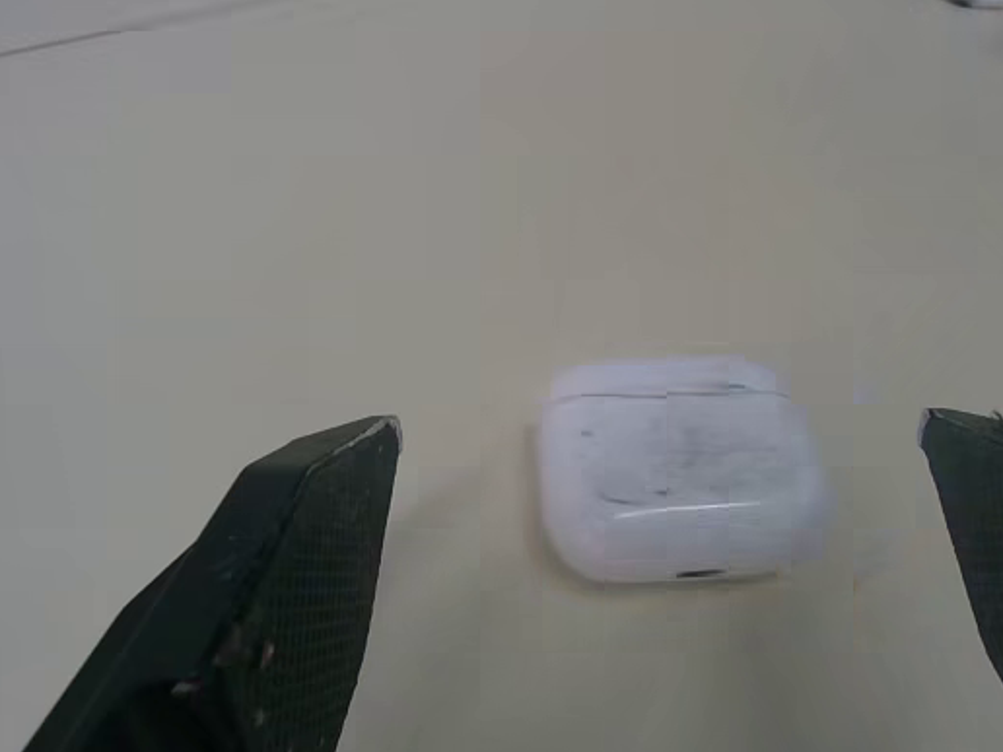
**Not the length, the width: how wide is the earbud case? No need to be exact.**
50 millimeters

